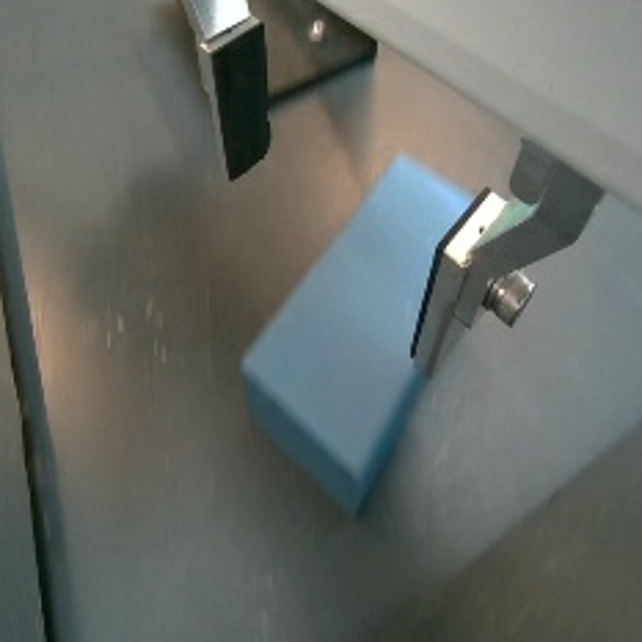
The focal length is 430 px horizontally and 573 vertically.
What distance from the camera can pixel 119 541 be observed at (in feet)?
0.48

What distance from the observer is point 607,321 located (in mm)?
189

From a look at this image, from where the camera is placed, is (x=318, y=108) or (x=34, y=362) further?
(x=318, y=108)

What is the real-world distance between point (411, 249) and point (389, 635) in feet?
0.33

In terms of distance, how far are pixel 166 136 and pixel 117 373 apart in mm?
114

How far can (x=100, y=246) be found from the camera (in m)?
0.20

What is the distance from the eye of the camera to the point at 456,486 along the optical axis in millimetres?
157

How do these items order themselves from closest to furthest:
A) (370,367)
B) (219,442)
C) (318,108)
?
(370,367) < (219,442) < (318,108)

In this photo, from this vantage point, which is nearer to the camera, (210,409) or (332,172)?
(210,409)

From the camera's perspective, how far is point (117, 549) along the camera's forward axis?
0.477ft

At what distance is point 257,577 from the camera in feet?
0.47

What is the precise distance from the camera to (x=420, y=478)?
6.21 inches

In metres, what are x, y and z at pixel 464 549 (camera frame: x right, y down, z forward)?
(0.049, 0.059, 0.147)

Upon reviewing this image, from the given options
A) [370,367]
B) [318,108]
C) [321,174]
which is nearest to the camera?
[370,367]

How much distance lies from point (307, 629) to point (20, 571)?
0.09m

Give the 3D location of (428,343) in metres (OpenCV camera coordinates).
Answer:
(0.033, 0.005, 0.131)

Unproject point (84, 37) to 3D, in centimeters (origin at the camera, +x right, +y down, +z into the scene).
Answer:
(-15.9, -14.3, 28.1)

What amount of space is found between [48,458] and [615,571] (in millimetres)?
187

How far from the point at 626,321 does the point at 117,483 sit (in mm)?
215

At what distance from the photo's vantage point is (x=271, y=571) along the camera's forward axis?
5.64 inches

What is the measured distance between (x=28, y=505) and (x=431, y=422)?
14.5 centimetres

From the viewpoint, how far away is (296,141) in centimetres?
23.8

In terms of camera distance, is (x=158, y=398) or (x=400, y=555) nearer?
(x=400, y=555)
